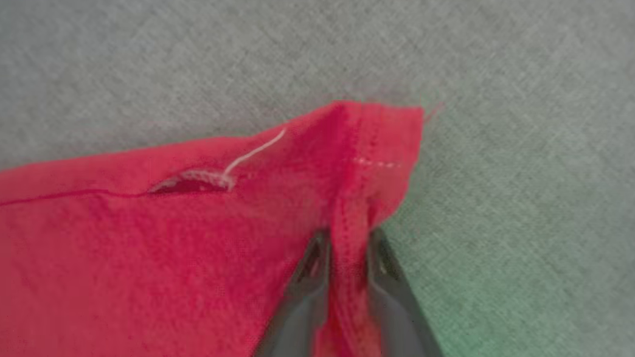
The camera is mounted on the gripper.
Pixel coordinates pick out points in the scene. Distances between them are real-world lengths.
Operator: Measure how far pixel <594, 213> and pixel <377, 14> are from each other. Tell me briefly.
Robot: The distance of pixel <594, 213> from pixel <377, 14> is about 99 millimetres.
Operator: Measure how far pixel <333, 10> and pixel <411, 244> are from each other. Tell me briefly.
Robot: The distance of pixel <333, 10> from pixel <411, 244> is about 81 millimetres.
Operator: Measure how far pixel <486, 177> and pixel <95, 78> are from each other. Tell me briefly.
Robot: The distance of pixel <486, 177> from pixel <95, 78> is about 135 millimetres.
Operator: In this picture, how far from the camera is pixel <333, 10>? Tell me briefly.
Robot: Pixel <333, 10> sits 97 millimetres from the camera.
Operator: what is distance of pixel <95, 78> to the camera
Tell me briefly.
Robot: The z-distance from the camera to pixel <95, 78> is 105 millimetres.
Operator: Please report the distance between the lens and pixel <377, 14>. Answer in a sentence.
Robot: Seen from the camera, pixel <377, 14> lies at a depth of 96 millimetres.
